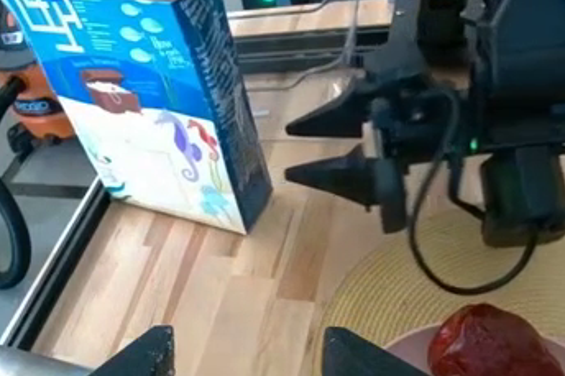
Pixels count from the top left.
1. Which side should I shove the blue cereal box at column 125, row 25 from, right or left, so it slides out of the frame across the more distant side edge?
left
2. Suppose the blue cereal box at column 125, row 25 gets bumped leftward in the photo. Does that move it toward the centre?
no
3. If a grasp were aimed at the exact centre of this view, on which side of the red fruit at column 490, row 360 would the gripper close, left or right?
left
